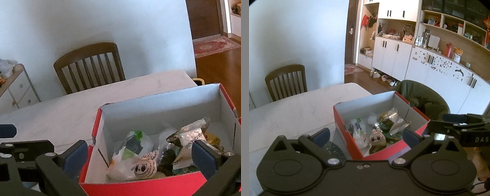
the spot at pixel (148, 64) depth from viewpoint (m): 1.46
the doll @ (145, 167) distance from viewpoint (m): 0.33
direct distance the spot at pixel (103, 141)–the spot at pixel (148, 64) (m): 1.12
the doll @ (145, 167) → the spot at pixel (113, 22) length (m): 1.15
